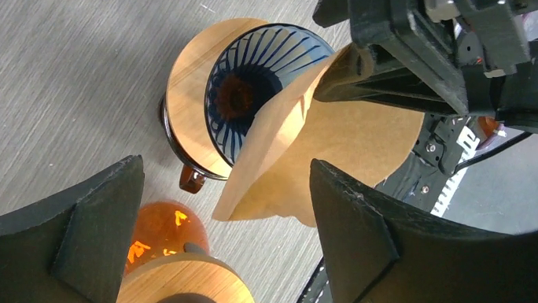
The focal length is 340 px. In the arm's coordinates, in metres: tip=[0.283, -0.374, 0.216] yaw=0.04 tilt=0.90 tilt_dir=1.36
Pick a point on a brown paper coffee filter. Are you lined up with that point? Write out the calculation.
Brown paper coffee filter: at (359, 135)
Spot straight below the gripper: (187, 146)
Gap right in the image ≈ 0.088 m
Gap up in the image ≈ 0.009 m
Image right, in the arm's axes = (cos(yaw), sin(yaw)) = (cos(0.04), sin(0.04)) = (0.999, 0.040)
Image up, in the arm's axes = (-sin(yaw), cos(yaw)) = (-0.040, 0.999)
Move = gap right * image right + gap up * image up = 0.088 * (0.999, 0.040) + 0.009 * (-0.040, 0.999) = (0.088, 0.013) m
Target = tip + move = (0.283, -0.374) + (0.088, 0.013) = (0.371, -0.361) m
Length of the move = sqrt(0.088^2 + 0.013^2) = 0.089 m
Lined up (within 0.02 m)? 0.089 >= 0.02, so no
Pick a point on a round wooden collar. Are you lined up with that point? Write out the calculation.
Round wooden collar: at (202, 51)
Spot straight below the gripper: (187, 146)
Gap right in the image ≈ 0.011 m
Gap up in the image ≈ 0.068 m
Image right, in the arm's axes = (cos(yaw), sin(yaw)) = (cos(0.04), sin(0.04)) = (0.999, 0.040)
Image up, in the arm's axes = (-sin(yaw), cos(yaw)) = (-0.040, 0.999)
Move = gap right * image right + gap up * image up = 0.011 * (0.999, 0.040) + 0.068 * (-0.040, 0.999) = (0.008, 0.068) m
Target = tip + move = (0.283, -0.374) + (0.008, 0.068) = (0.291, -0.306) m
Length of the move = sqrt(0.008^2 + 0.068^2) = 0.068 m
Lined up (within 0.02 m)? 0.068 >= 0.02, so no
